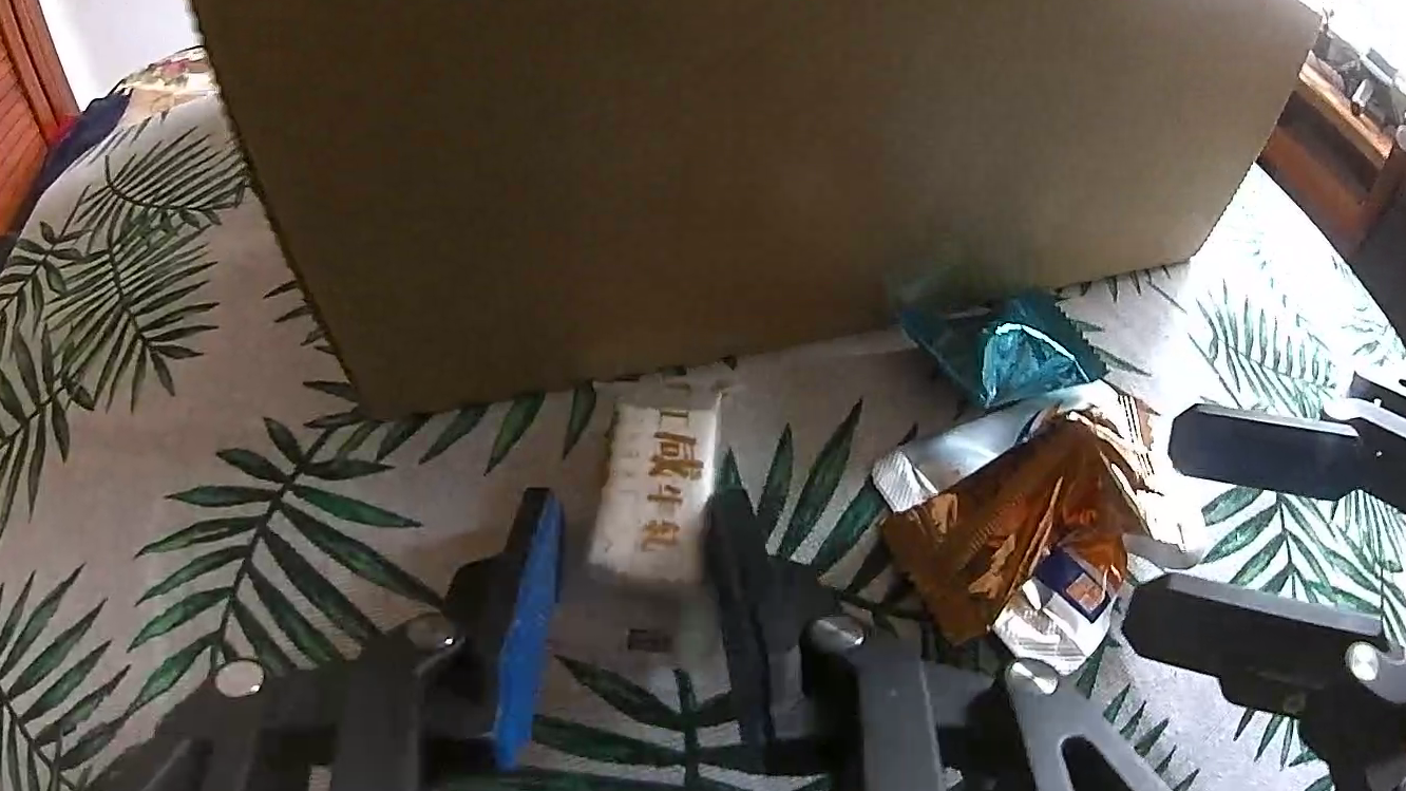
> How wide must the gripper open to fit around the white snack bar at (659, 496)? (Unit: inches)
0.8 inches
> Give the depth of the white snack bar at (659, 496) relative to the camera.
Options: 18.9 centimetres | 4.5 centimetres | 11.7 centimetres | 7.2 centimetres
11.7 centimetres
